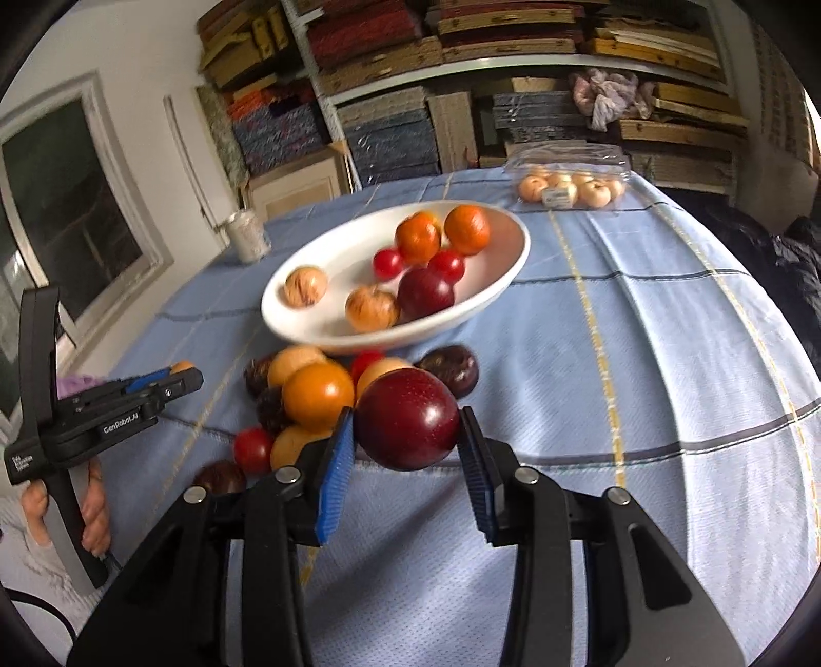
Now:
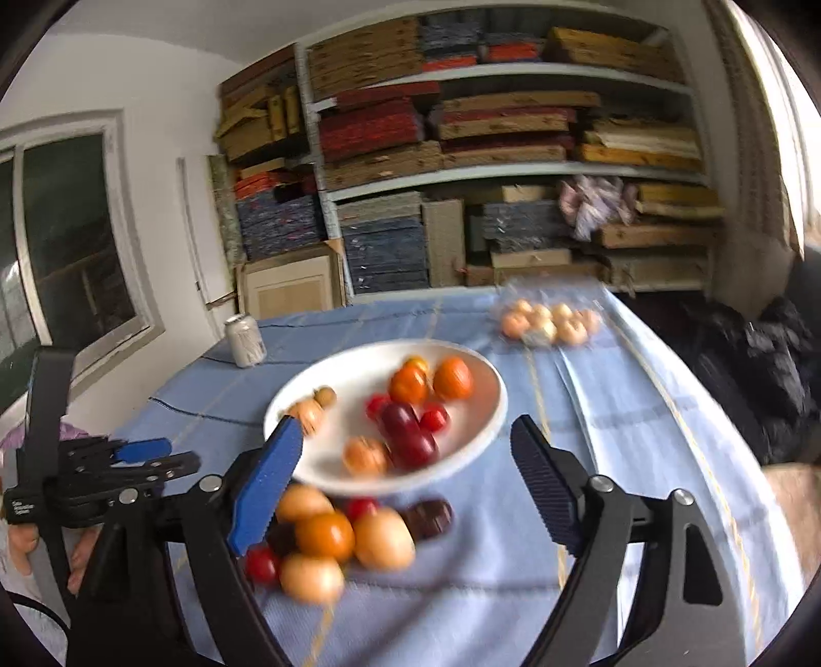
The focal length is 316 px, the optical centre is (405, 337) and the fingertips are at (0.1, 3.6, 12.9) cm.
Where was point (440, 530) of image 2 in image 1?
[461, 384]
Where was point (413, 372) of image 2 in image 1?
[422, 223]
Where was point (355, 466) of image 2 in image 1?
[358, 318]
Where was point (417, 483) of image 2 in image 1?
[432, 330]
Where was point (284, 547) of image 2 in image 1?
[275, 424]
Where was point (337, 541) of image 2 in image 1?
[332, 396]
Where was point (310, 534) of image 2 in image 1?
[298, 392]
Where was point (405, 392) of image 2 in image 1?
[414, 242]
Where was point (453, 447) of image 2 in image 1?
[472, 291]
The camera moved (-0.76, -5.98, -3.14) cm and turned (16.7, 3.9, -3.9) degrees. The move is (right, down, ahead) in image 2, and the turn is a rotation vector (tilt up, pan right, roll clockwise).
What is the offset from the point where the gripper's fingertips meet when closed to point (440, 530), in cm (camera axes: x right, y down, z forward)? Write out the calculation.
In image 1: (461, 384)
Lens distortion: too large to triangulate
Depth by eye: about 19.6 cm
Right of the camera: about 2.5 cm
Down from the camera: about 13.9 cm
Offset = (right, down, depth) - fingertips = (2.5, 13.9, 19.6) - (0.1, 3.6, 12.9) = (2.4, 10.3, 6.7) cm
Between the fingers? no
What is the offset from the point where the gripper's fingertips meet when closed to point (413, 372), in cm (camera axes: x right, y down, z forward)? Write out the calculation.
In image 1: (422, 223)
Lens distortion: too large to triangulate
Depth by eye: about 33.8 cm
Right of the camera = (x - centre x) * depth / focal length = (413 - 405) * 33.8 / 316 = 0.9 cm
Down from the camera = (y - centre y) * depth / focal length = (372 - 337) * 33.8 / 316 = 3.7 cm
Offset = (right, down, depth) - fingertips = (0.9, 3.7, 33.8) - (0.1, 3.6, 12.9) = (0.8, 0.1, 20.9) cm
Between the fingers? no
